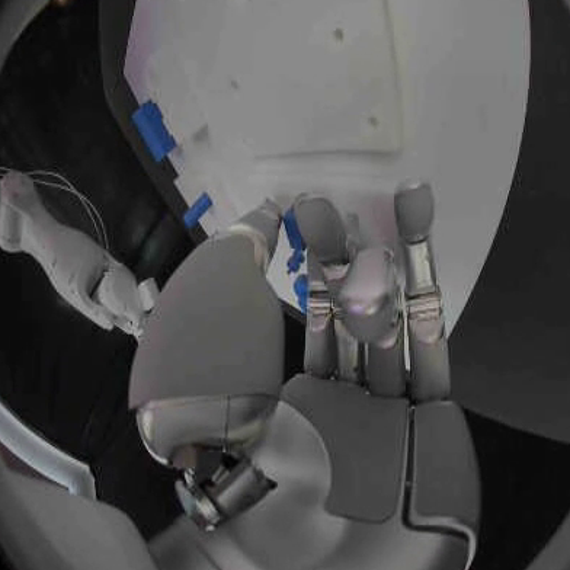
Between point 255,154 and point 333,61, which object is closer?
point 333,61

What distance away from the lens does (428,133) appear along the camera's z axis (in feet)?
0.177

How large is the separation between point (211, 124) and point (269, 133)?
0.239 feet

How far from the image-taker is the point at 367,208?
9.3cm

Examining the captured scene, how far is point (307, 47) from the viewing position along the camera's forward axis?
5.5 centimetres

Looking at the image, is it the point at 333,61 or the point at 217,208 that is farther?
the point at 217,208

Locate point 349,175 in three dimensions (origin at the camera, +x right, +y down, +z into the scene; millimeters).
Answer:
(34, -47, 94)

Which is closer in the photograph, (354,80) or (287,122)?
(354,80)

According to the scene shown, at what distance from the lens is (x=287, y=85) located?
7.3 centimetres

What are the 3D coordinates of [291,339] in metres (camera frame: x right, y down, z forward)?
(0.026, 0.178, 0.795)

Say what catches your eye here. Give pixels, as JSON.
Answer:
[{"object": "board", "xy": [388, 45]}]

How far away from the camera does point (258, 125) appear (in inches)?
3.99

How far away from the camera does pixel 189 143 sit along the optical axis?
182 mm

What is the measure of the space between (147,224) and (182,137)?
3.002 ft

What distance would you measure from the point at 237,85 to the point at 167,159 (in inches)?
10.57

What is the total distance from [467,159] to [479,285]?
7.1 cm

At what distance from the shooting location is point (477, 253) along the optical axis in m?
0.068

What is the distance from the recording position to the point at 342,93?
61 mm
